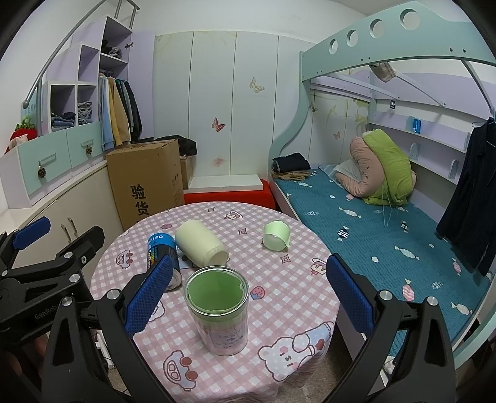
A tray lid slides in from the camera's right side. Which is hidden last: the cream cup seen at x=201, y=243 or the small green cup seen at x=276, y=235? the cream cup
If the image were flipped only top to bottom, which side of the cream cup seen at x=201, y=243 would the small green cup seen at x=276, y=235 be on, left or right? right
